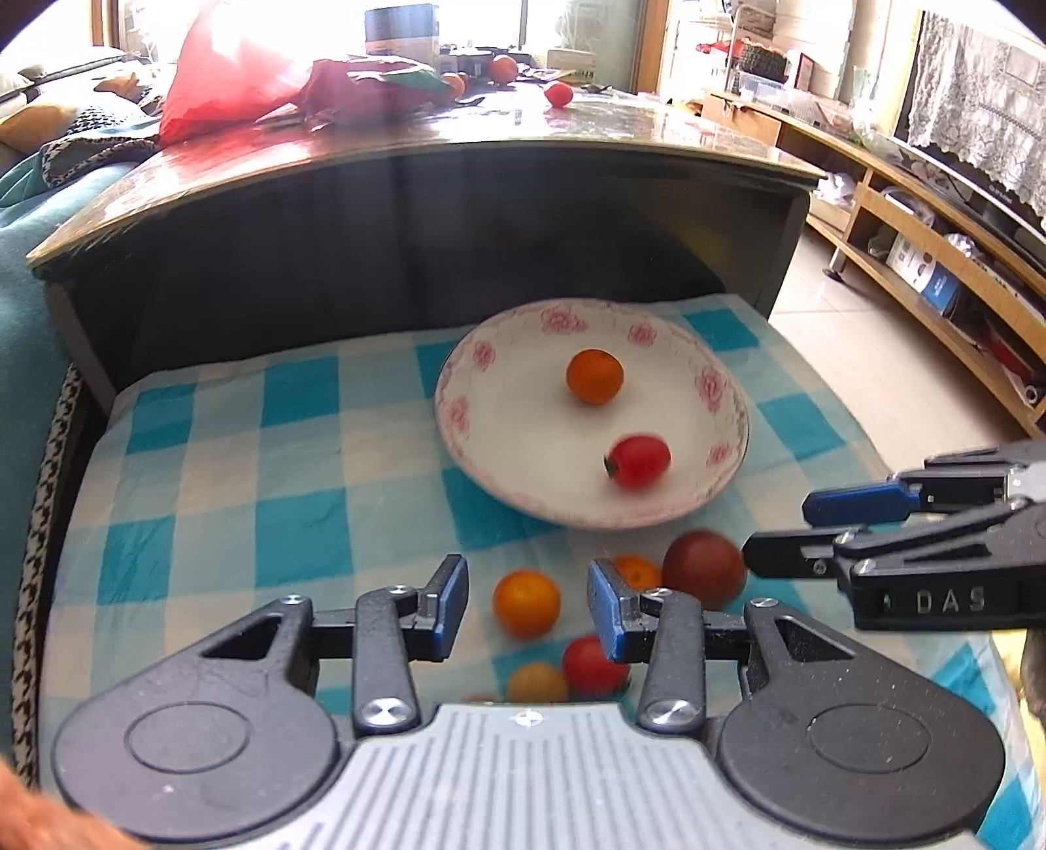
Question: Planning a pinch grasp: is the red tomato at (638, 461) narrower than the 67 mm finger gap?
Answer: yes

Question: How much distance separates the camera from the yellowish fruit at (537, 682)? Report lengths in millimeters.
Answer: I'd estimate 185 mm.

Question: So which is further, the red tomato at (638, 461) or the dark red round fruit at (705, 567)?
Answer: The red tomato is more distant.

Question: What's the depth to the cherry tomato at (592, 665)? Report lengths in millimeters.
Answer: About 188 mm.

